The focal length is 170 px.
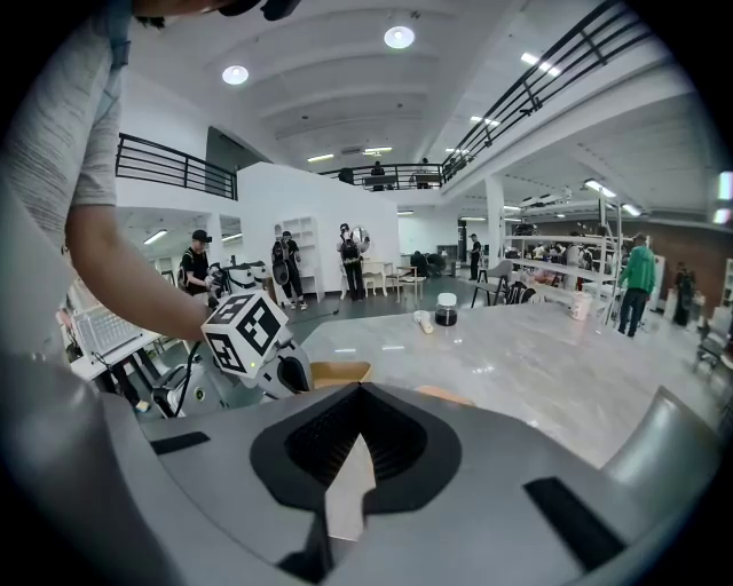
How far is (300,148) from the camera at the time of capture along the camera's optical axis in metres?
3.867

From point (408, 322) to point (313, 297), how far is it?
11.118ft

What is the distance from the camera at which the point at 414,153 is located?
4.113 meters

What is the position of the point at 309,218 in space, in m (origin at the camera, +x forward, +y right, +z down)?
(3.294, -1.122, -1.626)

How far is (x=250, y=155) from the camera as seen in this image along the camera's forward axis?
3471 millimetres

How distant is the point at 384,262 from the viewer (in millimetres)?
3497

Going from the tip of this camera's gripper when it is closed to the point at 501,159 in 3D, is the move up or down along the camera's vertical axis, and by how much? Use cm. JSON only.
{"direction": "up", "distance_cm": 223.0}

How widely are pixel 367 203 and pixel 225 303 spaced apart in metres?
3.675

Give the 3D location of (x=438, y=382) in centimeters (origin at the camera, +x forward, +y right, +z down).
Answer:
(32.4, 15.5, 18.1)

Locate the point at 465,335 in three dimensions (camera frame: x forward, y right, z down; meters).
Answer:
(0.484, 0.314, 0.122)

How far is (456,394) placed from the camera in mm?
286

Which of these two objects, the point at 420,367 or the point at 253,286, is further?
the point at 253,286

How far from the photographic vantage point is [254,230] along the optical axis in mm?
3381

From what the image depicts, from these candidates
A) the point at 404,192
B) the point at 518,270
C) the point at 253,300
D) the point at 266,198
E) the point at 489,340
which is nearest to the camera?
the point at 253,300

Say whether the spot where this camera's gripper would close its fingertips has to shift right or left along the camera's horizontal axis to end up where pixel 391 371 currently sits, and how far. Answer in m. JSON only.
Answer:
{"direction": "right", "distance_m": 0.070}

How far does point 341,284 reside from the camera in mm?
3600

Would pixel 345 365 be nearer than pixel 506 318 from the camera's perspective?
Yes

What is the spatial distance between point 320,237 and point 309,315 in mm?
1649

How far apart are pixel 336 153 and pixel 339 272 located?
376.6cm

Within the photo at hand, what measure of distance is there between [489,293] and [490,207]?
1615mm

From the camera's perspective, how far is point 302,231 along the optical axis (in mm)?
3375

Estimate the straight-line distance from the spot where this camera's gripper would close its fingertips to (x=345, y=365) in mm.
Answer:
240

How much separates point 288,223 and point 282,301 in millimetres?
1658

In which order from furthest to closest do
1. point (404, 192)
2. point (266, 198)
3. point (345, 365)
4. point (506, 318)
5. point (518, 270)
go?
point (404, 192), point (266, 198), point (518, 270), point (506, 318), point (345, 365)

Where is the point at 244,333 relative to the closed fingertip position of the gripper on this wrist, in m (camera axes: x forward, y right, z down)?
(0.048, -0.116, -0.015)

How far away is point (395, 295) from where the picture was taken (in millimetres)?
3491
